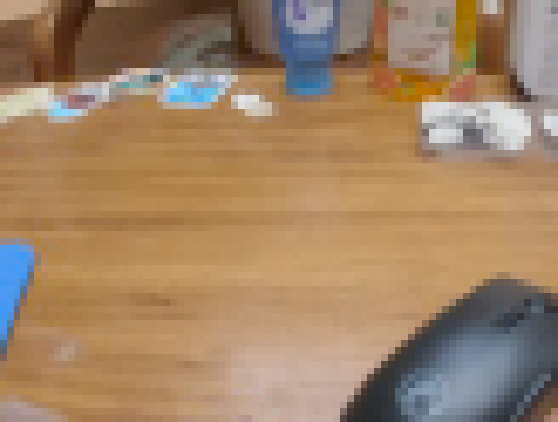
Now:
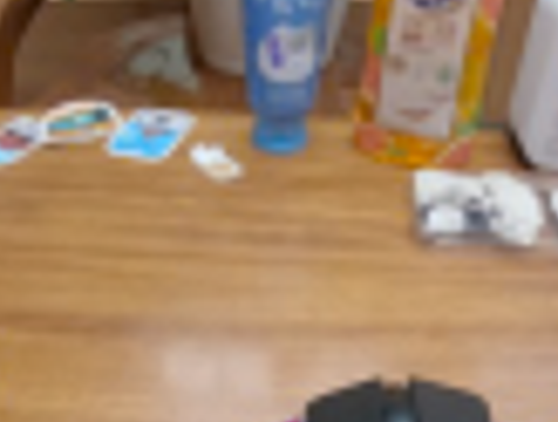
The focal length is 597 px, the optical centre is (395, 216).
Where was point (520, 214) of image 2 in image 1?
[511, 128]
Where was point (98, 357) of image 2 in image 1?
[150, 242]
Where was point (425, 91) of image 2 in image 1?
[426, 34]
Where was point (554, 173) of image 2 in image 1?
[549, 102]
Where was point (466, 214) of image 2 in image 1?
[463, 130]
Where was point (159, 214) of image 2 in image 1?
[205, 143]
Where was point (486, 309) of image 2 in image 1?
[477, 202]
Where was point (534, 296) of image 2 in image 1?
[521, 192]
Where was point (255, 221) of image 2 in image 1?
[285, 145]
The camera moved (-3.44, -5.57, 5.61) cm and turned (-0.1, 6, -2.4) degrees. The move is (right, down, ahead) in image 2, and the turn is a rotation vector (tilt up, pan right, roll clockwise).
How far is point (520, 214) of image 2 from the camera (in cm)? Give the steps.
Match in image 1: (511, 128)
Lens distortion: small
Without the rotation = (511, 128) rotated by (0.1, -6, 2.4) degrees = (451, 132)
Parallax in y = 132 - 214 = -82 px
Pixels from centre = 132 - 216 = -84 px
Depth = (focal length * move down - pixels from centre * move ahead) / parallax = (597 * (-5.57) - (-84) * 5.61) / (-82) = (-3325.29 - (-471.24)) / (-82) = -2854.05 / (-82) = 34.8 cm
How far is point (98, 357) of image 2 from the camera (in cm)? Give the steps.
Match in image 1: (150, 242)
Lens distortion: too large to triangulate
Depth by eye: about 23.9 cm
